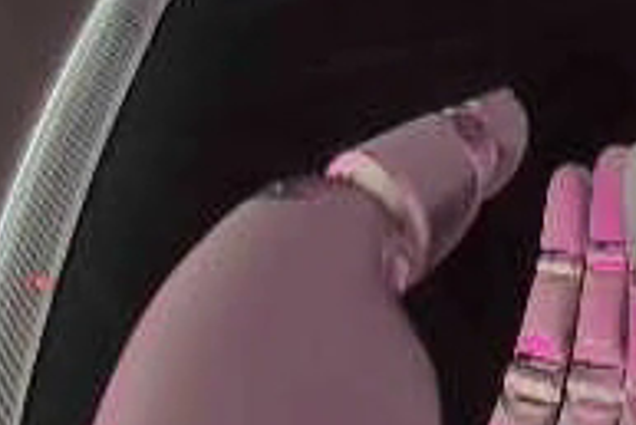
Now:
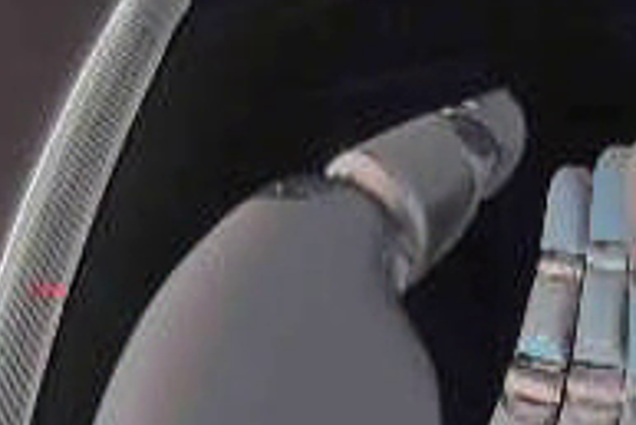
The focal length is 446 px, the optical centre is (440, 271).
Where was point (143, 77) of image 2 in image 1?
[129, 66]
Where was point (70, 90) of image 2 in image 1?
[57, 81]
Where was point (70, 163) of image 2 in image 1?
[58, 154]
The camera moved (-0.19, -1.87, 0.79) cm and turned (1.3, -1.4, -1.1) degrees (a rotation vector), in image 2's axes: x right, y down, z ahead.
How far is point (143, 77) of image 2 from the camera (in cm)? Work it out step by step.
In image 1: (129, 66)
Lens distortion: too large to triangulate
Estimated depth ≈ 128.2 cm
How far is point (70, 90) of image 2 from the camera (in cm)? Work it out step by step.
In image 1: (57, 81)
Lens distortion: too large to triangulate
Estimated depth ≈ 110.3 cm
